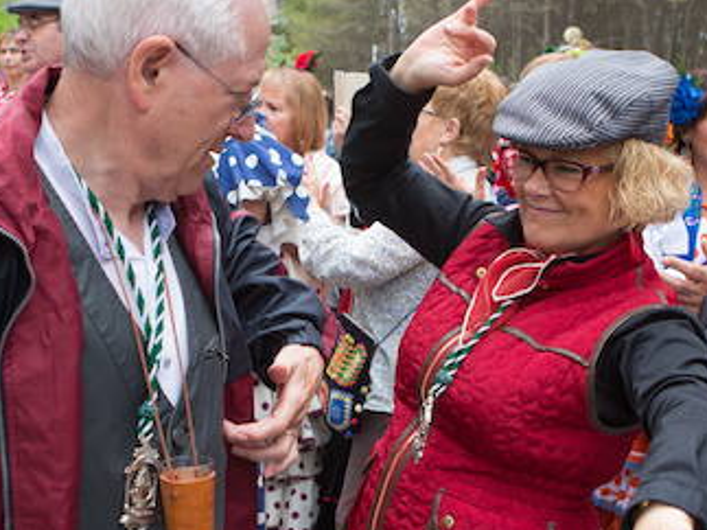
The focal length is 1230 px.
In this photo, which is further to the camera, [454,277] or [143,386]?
[454,277]

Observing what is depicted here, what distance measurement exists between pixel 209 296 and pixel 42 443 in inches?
19.3

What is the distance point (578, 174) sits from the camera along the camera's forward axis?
228 cm

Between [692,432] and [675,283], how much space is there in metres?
1.05

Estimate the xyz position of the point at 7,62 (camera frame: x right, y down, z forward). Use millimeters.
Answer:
(-1719, -998, 6197)

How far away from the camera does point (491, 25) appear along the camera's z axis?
42.5 m

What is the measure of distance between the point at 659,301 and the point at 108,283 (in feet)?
3.56

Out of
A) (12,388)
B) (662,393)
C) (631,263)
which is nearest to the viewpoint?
(12,388)

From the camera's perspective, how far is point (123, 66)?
1681 mm

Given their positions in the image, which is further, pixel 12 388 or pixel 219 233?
pixel 219 233

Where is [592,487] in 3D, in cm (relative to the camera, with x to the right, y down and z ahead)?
(45, 42, 229)

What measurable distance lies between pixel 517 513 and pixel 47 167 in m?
1.08

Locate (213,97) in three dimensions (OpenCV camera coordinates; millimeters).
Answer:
(-193, -228, 1712)

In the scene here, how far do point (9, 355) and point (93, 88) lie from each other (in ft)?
1.43

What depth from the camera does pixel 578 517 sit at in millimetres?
2285

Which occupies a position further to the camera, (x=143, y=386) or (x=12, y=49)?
(x=12, y=49)

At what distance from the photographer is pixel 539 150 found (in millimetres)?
2290

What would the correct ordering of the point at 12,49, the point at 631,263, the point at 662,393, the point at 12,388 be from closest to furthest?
the point at 12,388 → the point at 662,393 → the point at 631,263 → the point at 12,49

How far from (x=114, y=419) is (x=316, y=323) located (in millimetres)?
681

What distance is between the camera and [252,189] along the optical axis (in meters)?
4.52

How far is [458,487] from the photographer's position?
7.52ft

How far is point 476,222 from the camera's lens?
2.77 metres

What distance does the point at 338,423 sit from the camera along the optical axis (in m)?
4.61
